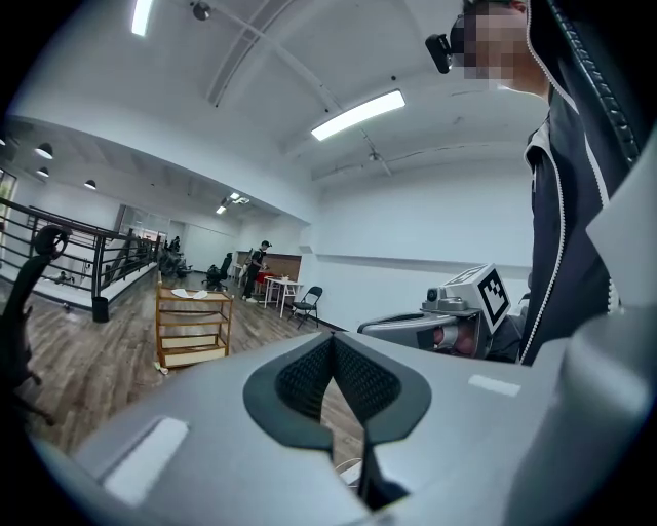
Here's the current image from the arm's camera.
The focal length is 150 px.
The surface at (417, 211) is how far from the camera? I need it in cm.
approximately 224.6 cm
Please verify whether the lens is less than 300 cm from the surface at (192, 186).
nope
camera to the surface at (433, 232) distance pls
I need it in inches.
approximately 81.1 in
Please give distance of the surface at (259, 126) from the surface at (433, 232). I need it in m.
approximately 3.532 m
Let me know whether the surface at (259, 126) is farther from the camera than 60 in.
yep
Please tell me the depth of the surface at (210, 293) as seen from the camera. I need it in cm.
approximately 136.1 cm
